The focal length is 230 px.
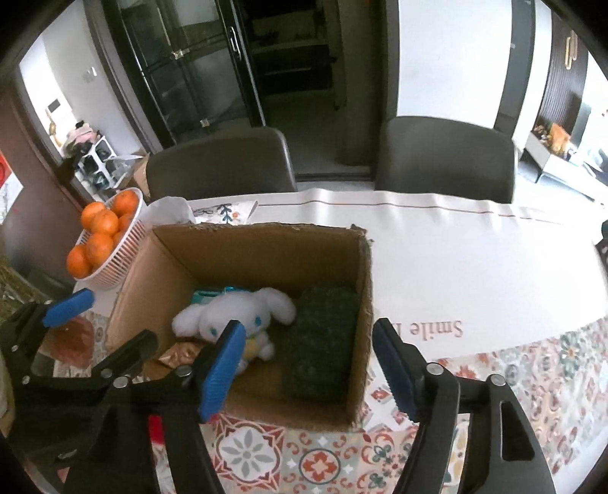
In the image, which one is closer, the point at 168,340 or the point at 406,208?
the point at 168,340

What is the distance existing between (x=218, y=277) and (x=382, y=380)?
0.248 meters

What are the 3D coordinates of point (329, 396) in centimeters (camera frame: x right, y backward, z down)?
(2.3, -22.1, 14.4)

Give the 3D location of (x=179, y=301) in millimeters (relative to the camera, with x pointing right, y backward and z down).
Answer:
(-172, -280, 54)

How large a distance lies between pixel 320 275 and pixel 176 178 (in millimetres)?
426

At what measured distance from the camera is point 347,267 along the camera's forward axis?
0.744 feet

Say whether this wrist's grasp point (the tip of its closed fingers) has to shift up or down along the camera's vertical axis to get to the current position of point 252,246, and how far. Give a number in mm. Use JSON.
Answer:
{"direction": "up", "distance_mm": 51}

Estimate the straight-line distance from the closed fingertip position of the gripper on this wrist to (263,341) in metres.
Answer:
0.144

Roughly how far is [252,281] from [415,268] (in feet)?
0.763

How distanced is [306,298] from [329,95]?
2961 mm

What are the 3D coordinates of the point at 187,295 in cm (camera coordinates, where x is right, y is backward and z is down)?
(-16.8, -29.5, 4.7)

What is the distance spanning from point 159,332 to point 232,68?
1305mm

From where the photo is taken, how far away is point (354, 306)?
23.5 cm

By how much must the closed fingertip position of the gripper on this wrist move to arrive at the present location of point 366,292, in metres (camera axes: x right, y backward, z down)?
(0.040, -0.031, -0.015)

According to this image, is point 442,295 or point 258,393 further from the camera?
point 442,295

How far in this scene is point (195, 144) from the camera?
40.5 cm

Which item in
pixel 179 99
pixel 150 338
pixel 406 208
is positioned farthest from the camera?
pixel 179 99

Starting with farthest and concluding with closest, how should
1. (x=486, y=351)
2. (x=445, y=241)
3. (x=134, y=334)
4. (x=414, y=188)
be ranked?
(x=414, y=188), (x=445, y=241), (x=486, y=351), (x=134, y=334)

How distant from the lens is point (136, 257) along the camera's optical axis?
204 mm

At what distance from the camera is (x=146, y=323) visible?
21.5 centimetres

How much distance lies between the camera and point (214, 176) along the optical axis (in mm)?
443

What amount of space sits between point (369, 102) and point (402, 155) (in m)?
1.054

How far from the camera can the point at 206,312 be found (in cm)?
23.2

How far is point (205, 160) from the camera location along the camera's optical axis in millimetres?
422

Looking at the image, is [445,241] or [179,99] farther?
[179,99]

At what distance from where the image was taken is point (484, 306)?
274mm

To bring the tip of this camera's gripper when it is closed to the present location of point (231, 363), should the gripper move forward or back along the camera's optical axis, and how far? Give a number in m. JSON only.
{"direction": "back", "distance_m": 0.032}
